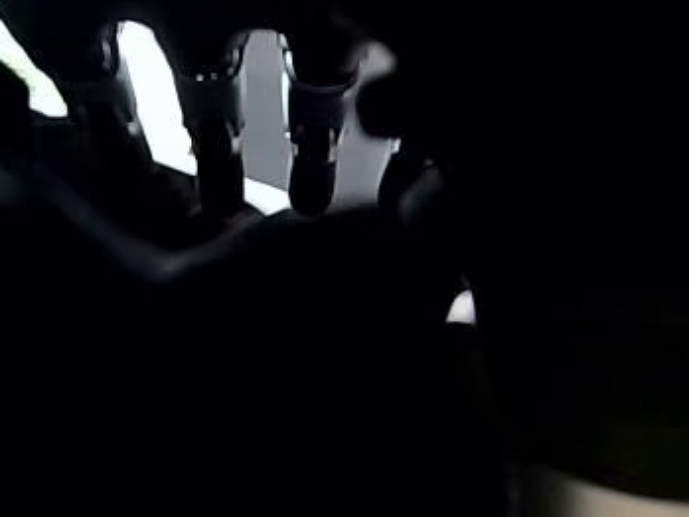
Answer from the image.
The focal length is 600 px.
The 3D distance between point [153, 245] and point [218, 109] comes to 4.4 cm.
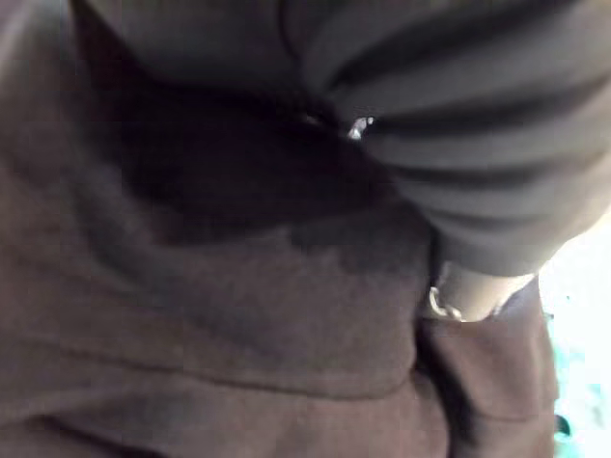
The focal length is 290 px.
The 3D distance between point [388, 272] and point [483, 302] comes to 2.6 cm.
